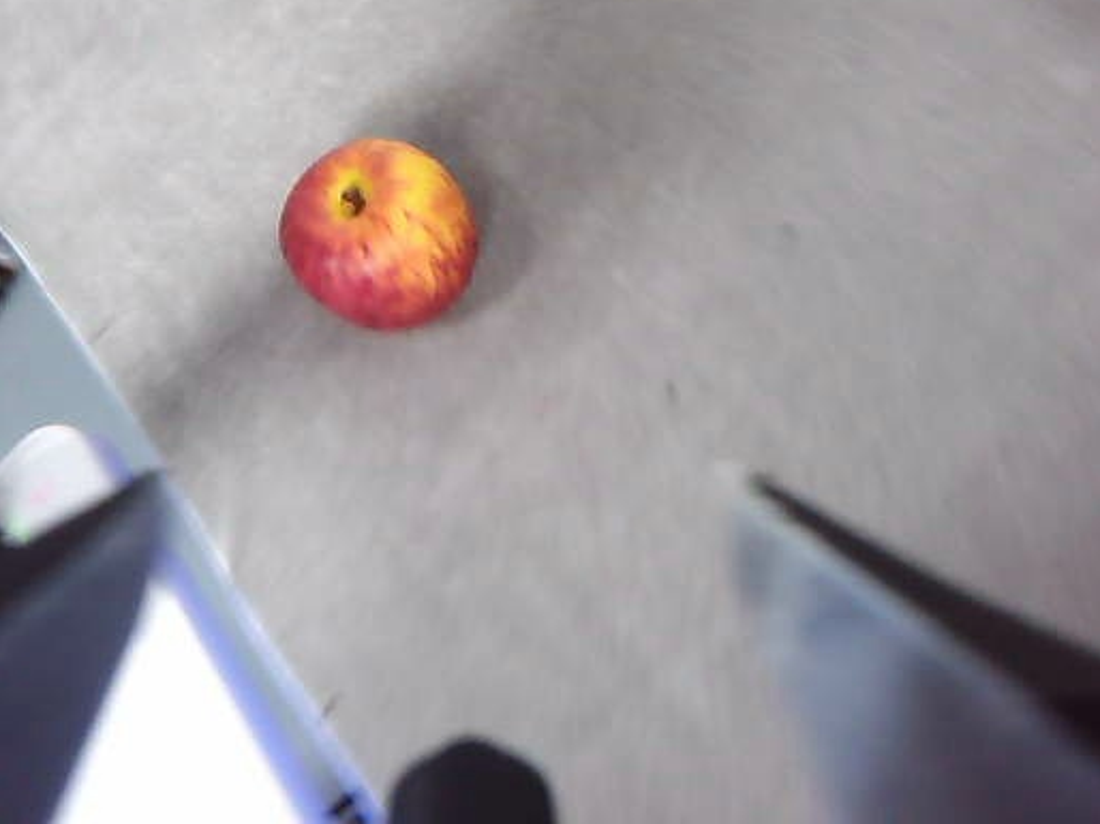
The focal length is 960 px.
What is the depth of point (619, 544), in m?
0.35
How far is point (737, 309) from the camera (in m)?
0.35
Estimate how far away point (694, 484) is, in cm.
34.2
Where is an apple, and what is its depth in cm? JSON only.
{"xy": [377, 223], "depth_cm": 36.3}
